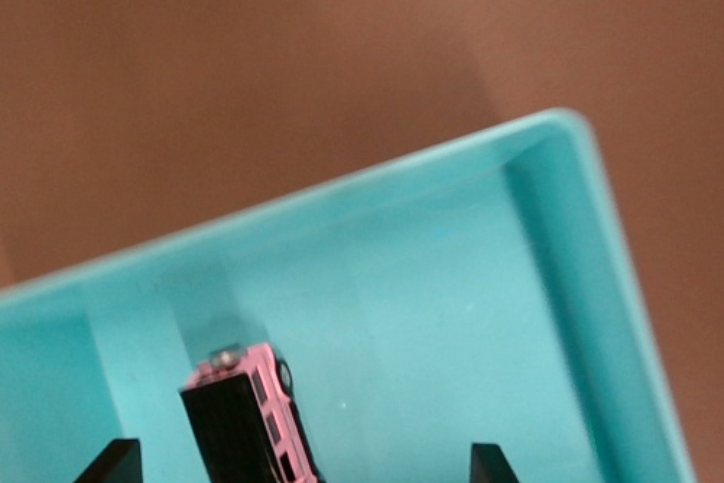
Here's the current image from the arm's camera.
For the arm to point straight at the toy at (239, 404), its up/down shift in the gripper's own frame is 1.4 in down.
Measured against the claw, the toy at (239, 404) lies left.
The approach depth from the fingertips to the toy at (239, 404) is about 5.0 in.
